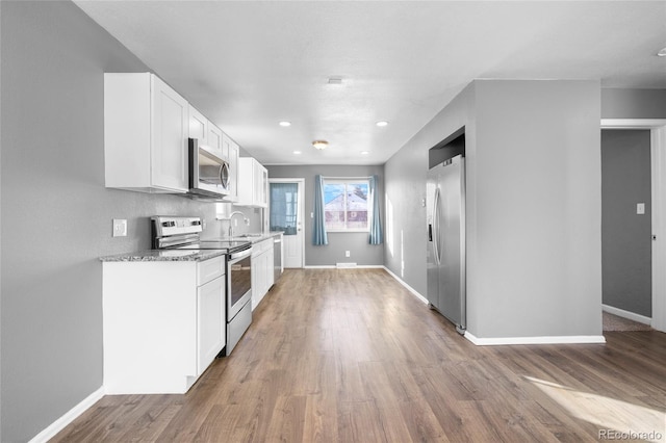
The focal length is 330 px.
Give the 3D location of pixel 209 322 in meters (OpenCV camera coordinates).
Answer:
(-0.90, 0.74, 2.43)

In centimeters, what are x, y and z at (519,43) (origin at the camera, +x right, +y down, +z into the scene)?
(139, -133, 247)

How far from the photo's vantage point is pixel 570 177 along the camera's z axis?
3.09 meters

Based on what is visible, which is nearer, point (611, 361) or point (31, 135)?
point (31, 135)

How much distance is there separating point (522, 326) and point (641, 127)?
2429 millimetres

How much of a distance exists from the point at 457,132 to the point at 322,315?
2.55 meters

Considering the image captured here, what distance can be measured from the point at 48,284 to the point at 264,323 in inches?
86.6

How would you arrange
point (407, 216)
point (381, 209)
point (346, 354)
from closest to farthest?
point (346, 354) → point (407, 216) → point (381, 209)

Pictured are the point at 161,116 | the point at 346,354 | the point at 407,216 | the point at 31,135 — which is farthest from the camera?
the point at 407,216

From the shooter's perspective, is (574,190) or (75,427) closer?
(75,427)

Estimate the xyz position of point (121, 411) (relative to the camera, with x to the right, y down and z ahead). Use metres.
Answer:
(-1.26, 1.13, 1.98)

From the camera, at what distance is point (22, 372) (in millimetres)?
1562

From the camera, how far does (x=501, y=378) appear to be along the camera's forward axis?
2383 mm

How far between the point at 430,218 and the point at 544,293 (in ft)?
4.85

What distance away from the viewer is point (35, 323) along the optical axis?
5.37 ft

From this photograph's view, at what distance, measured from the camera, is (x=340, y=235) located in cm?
784

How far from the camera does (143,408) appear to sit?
2.01 meters

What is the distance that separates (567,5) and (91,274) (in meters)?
3.35

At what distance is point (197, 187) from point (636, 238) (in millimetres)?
4687

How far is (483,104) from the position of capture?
310 cm

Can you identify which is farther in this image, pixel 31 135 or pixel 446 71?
pixel 446 71

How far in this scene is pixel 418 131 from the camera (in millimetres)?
4883

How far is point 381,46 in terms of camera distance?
2.48 metres
